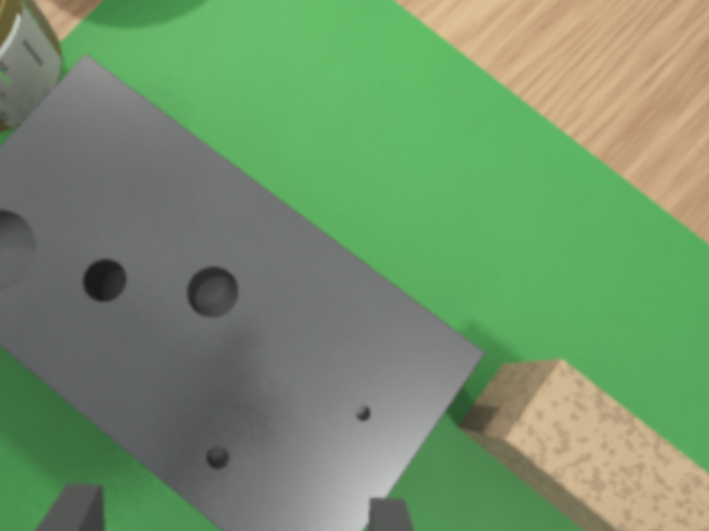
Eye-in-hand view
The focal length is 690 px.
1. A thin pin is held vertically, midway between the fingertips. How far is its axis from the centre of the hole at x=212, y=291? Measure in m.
0.056 m
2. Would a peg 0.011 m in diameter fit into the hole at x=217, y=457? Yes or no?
No
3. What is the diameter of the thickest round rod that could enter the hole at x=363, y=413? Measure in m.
0.005 m
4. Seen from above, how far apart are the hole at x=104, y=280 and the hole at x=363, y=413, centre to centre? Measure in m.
0.103 m
